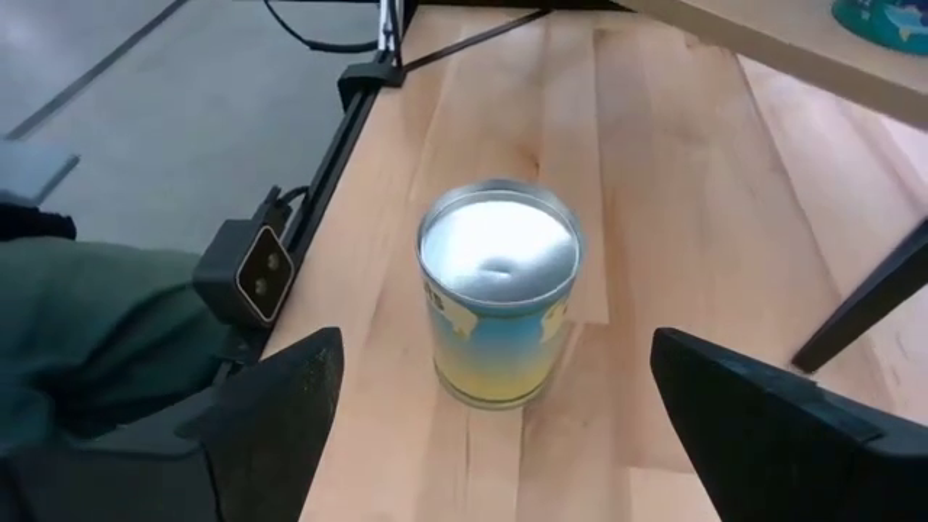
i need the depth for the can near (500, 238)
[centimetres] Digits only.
19.0

